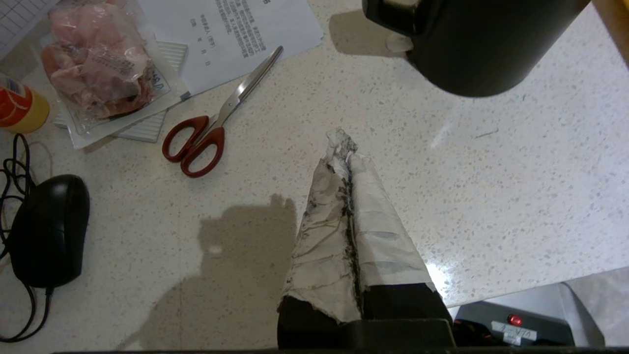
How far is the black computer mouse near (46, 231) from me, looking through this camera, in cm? Approximately 32.0 centimeters.
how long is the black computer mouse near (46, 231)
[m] Approximately 0.115 meters.
